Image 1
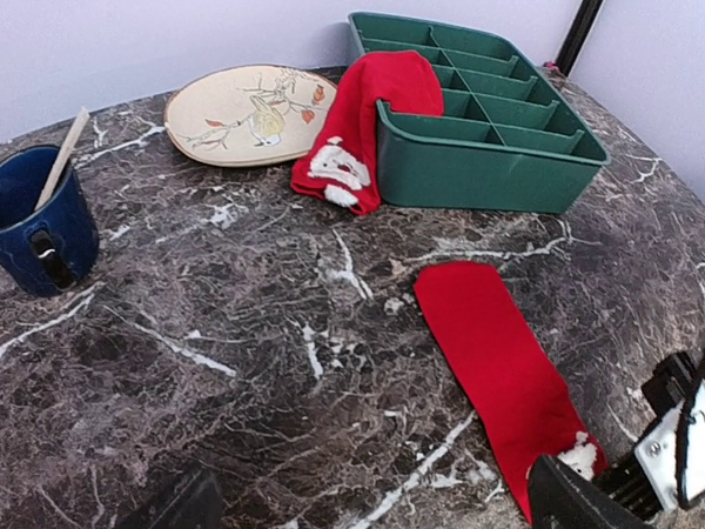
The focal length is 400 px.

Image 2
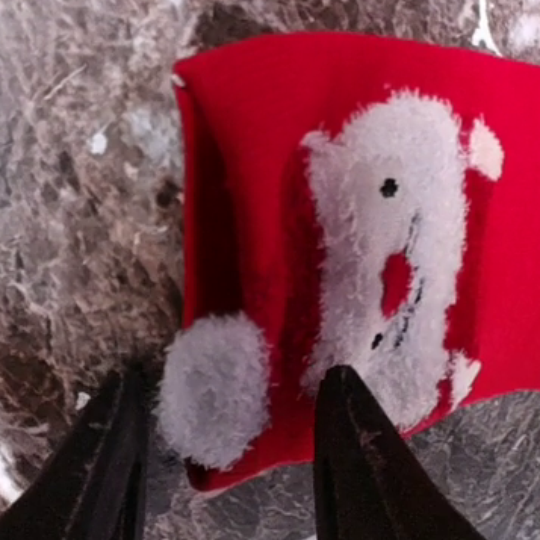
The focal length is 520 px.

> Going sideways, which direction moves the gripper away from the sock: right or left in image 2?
left
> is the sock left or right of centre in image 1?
right
